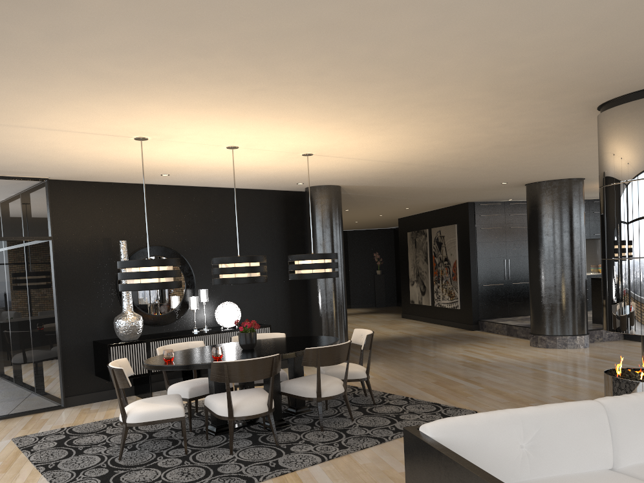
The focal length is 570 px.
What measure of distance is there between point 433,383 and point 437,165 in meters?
2.74

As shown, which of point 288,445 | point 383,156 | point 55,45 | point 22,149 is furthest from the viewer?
point 383,156

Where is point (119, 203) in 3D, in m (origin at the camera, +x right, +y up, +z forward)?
(-2.57, 0.47, 7.31)

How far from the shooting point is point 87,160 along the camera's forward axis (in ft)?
19.2

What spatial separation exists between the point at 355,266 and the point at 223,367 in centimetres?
1553

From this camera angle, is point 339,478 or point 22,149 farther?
point 22,149

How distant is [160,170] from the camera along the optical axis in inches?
262

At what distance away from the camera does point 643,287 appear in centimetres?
434

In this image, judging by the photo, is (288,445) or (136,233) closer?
(288,445)

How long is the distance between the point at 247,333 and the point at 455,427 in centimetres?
319

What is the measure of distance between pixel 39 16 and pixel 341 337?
6513 mm

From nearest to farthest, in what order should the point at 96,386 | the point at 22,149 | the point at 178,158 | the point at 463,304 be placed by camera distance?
the point at 22,149 < the point at 178,158 < the point at 96,386 < the point at 463,304

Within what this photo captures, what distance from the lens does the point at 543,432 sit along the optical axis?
2659mm

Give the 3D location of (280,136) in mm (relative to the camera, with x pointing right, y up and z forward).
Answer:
(-377, 945, 5262)

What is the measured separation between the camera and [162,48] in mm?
3110

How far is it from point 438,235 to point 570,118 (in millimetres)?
8355

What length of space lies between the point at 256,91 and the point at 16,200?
4.08m

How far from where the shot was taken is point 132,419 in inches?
182

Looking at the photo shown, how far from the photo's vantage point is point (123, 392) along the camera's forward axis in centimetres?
500

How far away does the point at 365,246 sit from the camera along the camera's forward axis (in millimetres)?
20050

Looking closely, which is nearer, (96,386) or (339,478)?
(339,478)

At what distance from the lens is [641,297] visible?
4.35 meters

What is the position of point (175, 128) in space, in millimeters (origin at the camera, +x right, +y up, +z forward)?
(-1208, 922, 4804)
